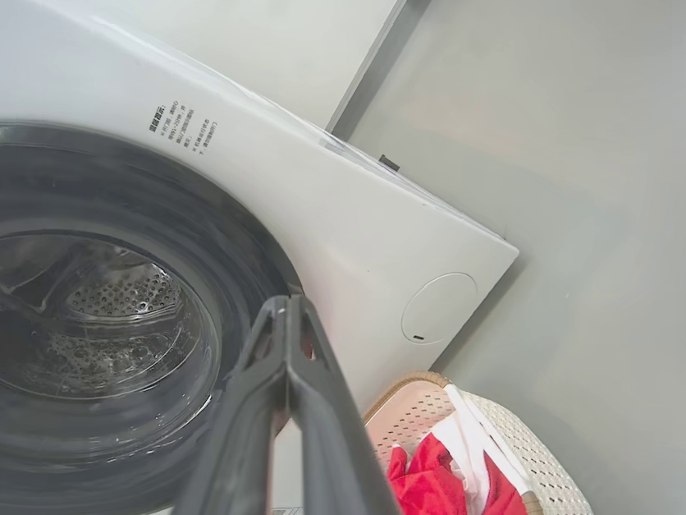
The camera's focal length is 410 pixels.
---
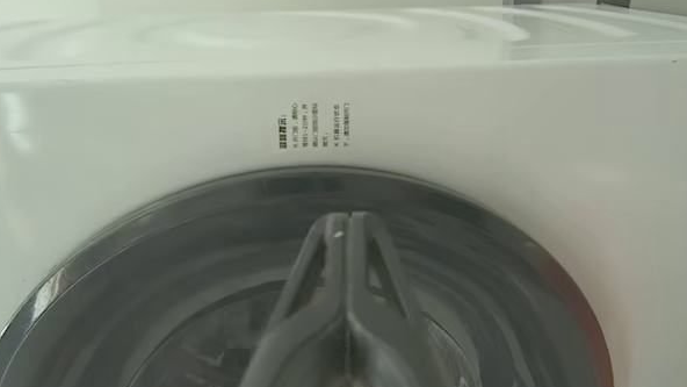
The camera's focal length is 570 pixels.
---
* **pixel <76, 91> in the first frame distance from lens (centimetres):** 29.4
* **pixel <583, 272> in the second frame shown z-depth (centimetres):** 43.9
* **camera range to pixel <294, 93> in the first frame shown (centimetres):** 96.1
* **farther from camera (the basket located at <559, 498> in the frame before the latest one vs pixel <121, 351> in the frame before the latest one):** pixel <121, 351> in the frame before the latest one
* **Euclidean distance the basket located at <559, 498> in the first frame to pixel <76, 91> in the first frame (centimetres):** 51.4
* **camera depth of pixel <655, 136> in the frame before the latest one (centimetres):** 49.0
